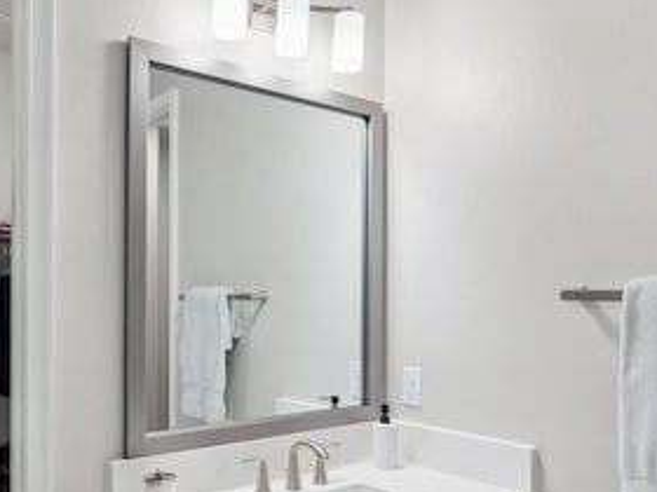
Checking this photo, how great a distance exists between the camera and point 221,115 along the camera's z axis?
6.01 feet

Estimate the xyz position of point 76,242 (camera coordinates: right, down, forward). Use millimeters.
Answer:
(-567, -6, 1497)

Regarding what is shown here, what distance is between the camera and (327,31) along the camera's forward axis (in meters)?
2.06

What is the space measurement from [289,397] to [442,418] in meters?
0.44

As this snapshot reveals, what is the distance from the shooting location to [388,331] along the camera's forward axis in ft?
6.98

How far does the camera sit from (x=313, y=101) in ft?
6.53

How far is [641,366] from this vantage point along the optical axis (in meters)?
1.50

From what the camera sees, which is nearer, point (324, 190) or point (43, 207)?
point (43, 207)

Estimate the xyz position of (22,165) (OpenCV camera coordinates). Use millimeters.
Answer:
(-664, -173, 1446)

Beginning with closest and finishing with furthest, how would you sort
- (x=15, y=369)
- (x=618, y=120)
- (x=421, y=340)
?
(x=15, y=369) → (x=618, y=120) → (x=421, y=340)

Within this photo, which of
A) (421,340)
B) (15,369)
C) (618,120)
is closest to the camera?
(15,369)

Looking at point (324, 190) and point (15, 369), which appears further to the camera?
point (324, 190)

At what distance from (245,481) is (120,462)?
14.4 inches

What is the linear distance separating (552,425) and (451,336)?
36 cm

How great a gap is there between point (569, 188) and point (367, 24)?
83 centimetres

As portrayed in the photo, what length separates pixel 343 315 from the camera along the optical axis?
2.07m

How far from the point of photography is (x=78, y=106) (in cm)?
153

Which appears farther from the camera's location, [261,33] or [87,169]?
[261,33]

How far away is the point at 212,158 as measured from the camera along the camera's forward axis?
5.93 feet

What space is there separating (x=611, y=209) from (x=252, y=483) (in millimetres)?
1111

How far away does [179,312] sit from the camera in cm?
173

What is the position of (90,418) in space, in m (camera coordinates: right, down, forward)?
(-0.54, 0.39, 1.49)

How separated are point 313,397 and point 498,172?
2.66 feet
